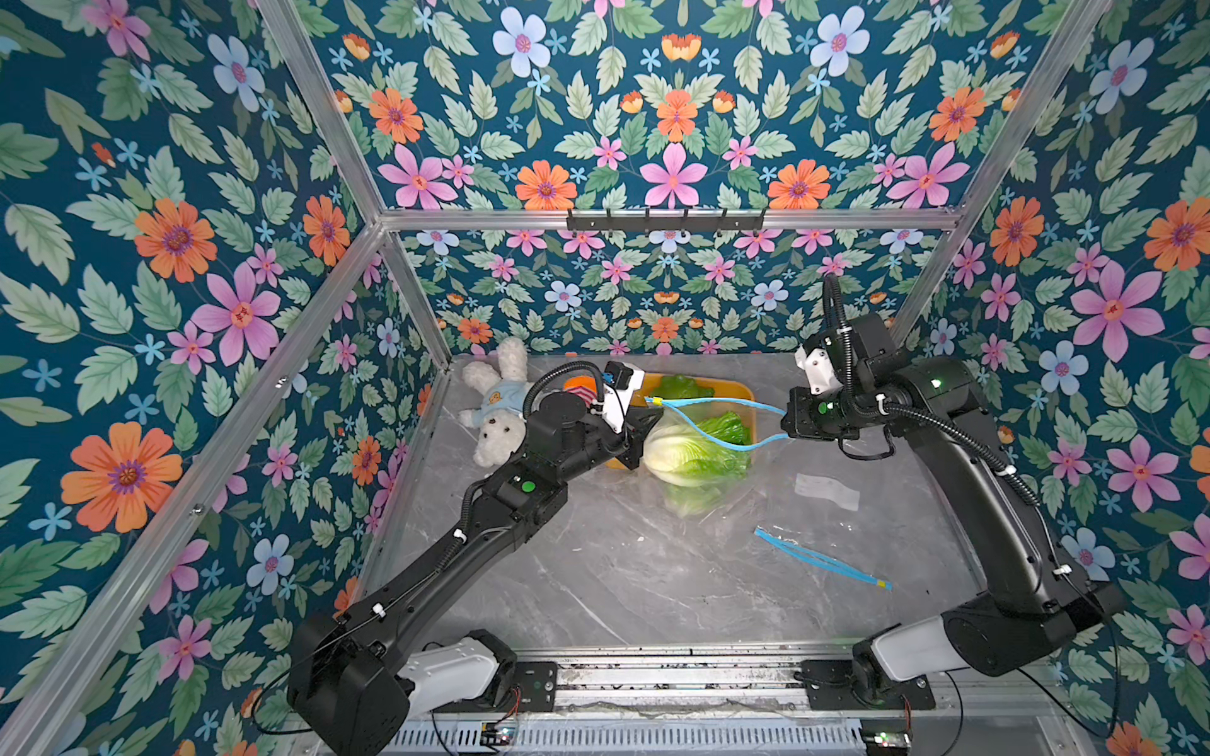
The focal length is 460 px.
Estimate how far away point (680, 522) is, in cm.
93.8
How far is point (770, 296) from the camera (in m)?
1.122
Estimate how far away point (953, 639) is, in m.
0.479
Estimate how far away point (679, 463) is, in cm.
73.0
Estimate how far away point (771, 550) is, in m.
0.901
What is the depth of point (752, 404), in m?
0.703
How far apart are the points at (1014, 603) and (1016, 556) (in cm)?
4.5
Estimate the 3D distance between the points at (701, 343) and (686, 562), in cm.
58.5
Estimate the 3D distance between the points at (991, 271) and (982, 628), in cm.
74.5
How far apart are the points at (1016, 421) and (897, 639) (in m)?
0.506
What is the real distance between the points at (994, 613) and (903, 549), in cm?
48.1
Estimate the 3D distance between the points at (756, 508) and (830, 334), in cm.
52.1
